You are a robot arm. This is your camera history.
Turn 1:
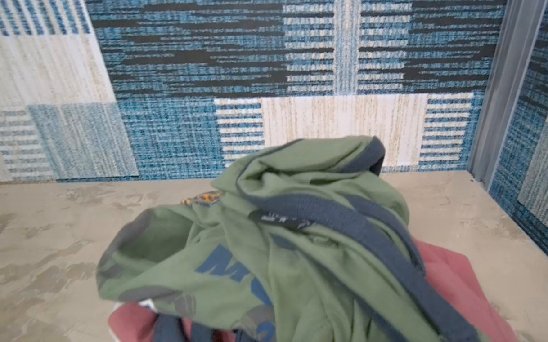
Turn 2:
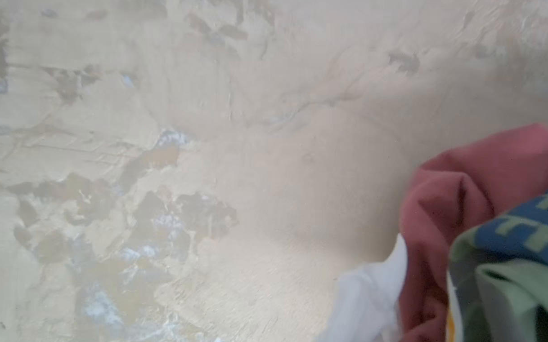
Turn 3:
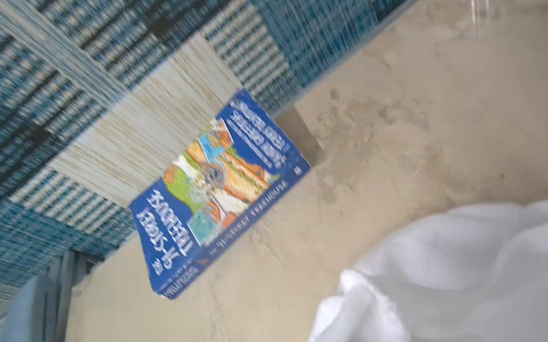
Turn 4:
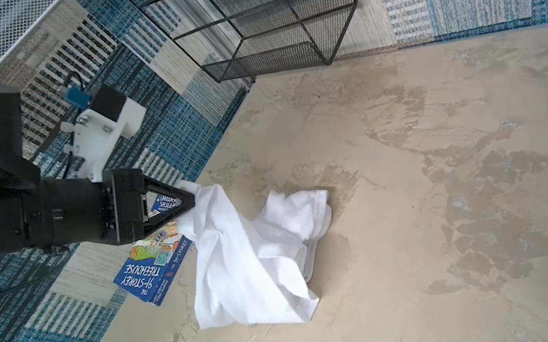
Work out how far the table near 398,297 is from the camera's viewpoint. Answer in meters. 0.293
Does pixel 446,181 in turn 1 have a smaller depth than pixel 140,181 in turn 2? no
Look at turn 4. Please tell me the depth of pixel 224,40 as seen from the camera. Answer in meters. 0.807
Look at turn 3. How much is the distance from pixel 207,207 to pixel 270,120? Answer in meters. 0.109
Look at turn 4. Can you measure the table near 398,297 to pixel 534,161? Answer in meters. 0.189
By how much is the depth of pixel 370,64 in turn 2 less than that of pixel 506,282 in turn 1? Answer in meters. 0.044
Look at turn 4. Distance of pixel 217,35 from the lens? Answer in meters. 0.799
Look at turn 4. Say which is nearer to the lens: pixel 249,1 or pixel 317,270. pixel 317,270
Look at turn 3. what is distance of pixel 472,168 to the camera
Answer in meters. 0.215
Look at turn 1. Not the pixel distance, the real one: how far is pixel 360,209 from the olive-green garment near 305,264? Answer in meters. 0.061
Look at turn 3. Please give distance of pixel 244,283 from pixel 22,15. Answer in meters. 0.324
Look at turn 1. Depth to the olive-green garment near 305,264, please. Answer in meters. 0.170
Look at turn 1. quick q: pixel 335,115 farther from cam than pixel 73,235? yes
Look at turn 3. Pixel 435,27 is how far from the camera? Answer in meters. 0.319
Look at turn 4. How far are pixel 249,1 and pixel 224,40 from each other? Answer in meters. 0.175
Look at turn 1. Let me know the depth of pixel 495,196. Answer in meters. 0.442
